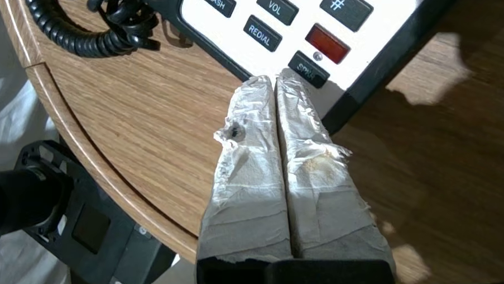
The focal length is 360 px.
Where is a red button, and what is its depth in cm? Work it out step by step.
Location: (327, 43)
Edge pixels: (310, 30), (344, 57)
Size in pixels = √((344 - 310)² + (57 - 30)²) = 43 px
Actual size ≈ 1.4 cm
Distance from the camera = focal length × actual size / size in pixels = 360 × 1.4 / 43 = 11.7 cm
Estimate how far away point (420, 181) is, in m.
0.144
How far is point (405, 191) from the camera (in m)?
0.149
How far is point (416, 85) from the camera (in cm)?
13.3
